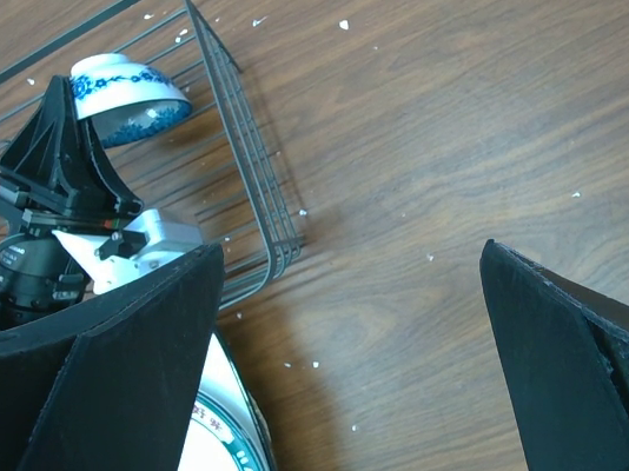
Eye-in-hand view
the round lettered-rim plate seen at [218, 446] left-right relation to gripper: Left.
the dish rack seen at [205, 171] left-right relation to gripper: Left.
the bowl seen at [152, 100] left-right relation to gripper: Left.
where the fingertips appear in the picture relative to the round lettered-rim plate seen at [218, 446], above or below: Above.
